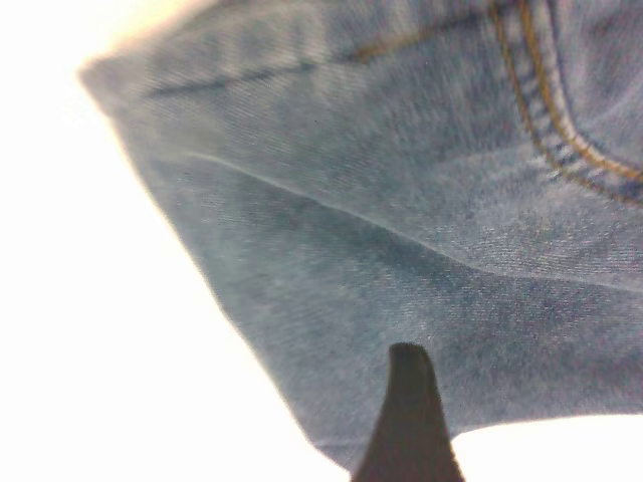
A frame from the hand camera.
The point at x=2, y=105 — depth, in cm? ~22.5 cm
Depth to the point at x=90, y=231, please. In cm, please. ~23.6 cm
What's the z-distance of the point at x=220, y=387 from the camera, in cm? ~25.2 cm
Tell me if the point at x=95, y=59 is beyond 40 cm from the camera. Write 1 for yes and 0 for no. 0
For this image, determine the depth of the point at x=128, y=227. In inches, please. ~9.2 in
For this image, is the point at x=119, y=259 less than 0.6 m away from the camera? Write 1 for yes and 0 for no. 1
